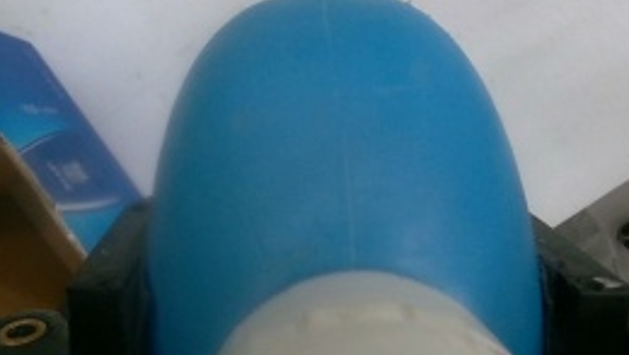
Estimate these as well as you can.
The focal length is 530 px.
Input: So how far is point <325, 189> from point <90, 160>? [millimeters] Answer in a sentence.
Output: The Euclidean distance from point <325, 189> to point <90, 160> measures 348 mm.
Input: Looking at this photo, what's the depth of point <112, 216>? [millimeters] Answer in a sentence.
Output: Point <112, 216> has a depth from the camera of 351 mm.
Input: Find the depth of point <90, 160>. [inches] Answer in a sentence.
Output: Along the camera's viewing axis, point <90, 160> is 14.9 in out.
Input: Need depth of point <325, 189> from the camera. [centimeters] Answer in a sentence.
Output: Point <325, 189> appears at a camera distance of 7.3 cm.
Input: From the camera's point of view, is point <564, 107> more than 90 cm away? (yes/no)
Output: No
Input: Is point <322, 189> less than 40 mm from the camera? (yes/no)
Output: No
